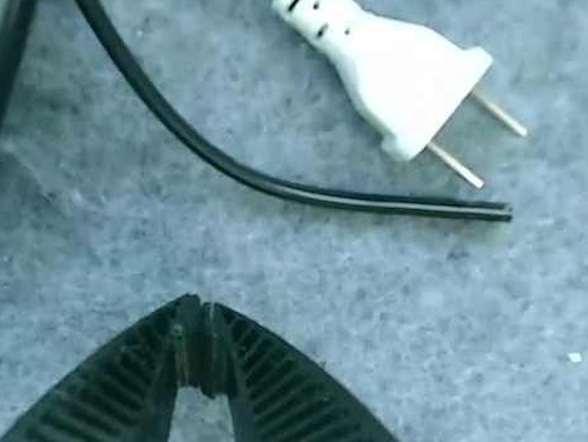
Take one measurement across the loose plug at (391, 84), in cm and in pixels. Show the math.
Actual size: about 2.2 cm
Opposite edges: (373, 124), (419, 25)
Size in pixels = sqrt((419 - 373)^2 + (124 - 25)^2) = 109 px
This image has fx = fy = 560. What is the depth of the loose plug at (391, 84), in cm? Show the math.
Distance from the camera = focal length * actual size / size in pixels = 560 * 2.2 / 109 = 11.3 cm
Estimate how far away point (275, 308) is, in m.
0.131
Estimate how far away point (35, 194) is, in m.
0.131
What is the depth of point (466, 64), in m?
0.114
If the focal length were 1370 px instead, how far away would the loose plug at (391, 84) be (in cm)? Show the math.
Distance from the camera = focal length * actual size / size in pixels = 1370 * 2.2 / 109 = 27.7 cm
